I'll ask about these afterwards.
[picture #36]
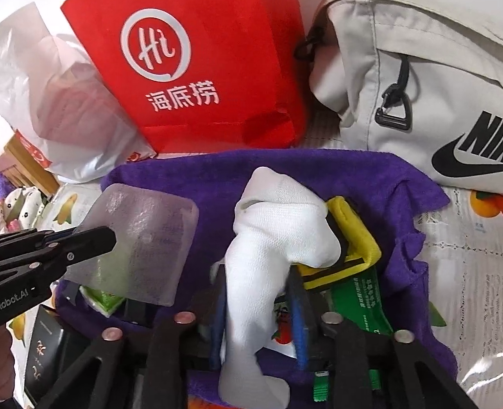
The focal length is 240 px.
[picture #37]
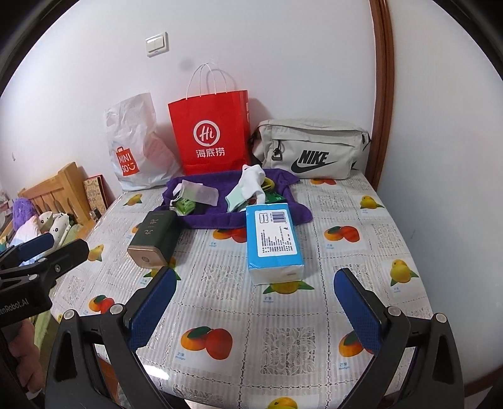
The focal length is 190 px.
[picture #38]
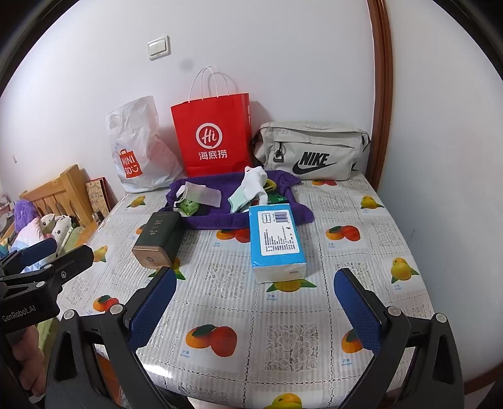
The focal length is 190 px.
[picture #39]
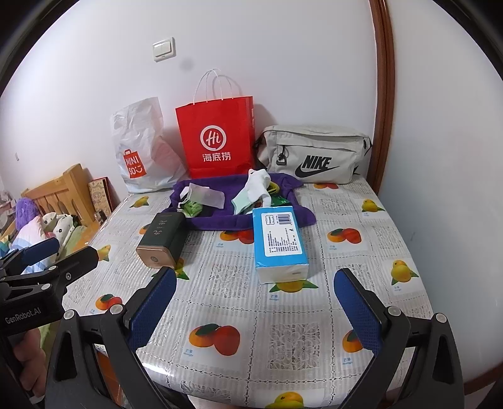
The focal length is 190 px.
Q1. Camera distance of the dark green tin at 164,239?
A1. 35.6 cm

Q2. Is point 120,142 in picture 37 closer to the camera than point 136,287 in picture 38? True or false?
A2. False

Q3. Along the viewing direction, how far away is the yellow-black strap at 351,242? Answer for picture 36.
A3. 14.5 cm

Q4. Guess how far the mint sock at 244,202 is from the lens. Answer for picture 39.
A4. 48.6 cm

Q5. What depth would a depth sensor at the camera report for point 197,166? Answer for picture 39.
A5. 63.5 cm

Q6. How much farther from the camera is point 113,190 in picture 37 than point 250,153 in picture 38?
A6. 20.2 cm

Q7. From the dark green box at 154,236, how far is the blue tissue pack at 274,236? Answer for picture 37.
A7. 23.2 cm

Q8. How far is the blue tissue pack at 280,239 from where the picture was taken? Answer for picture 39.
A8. 34.7 cm

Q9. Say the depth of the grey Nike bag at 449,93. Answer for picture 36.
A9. 12.4 cm

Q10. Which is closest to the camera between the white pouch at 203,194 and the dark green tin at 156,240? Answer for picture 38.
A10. The dark green tin

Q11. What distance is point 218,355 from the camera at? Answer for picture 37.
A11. 22.8 cm

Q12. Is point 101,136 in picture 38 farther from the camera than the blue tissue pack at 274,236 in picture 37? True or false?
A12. True

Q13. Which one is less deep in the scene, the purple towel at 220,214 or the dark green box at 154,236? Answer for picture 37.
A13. The dark green box

